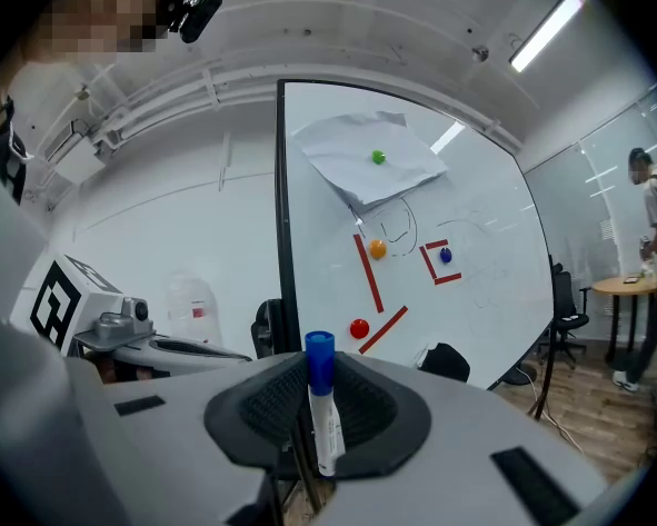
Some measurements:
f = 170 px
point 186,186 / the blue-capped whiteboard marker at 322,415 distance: 187 centimeters
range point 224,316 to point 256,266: 43 centimeters
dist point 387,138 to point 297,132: 20 centimeters
